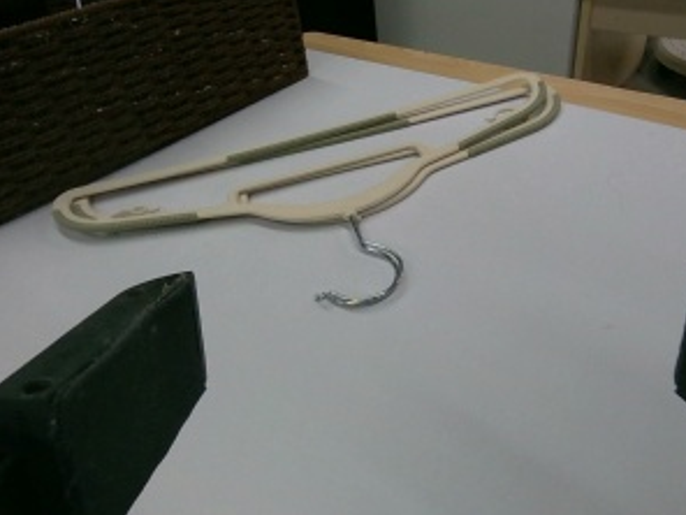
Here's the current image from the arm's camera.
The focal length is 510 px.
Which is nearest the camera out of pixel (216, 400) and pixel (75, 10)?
pixel (216, 400)
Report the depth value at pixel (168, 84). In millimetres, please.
457 millimetres
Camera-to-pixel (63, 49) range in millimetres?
397 millimetres
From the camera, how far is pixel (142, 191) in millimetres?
425 millimetres
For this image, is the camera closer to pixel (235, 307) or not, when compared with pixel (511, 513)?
no
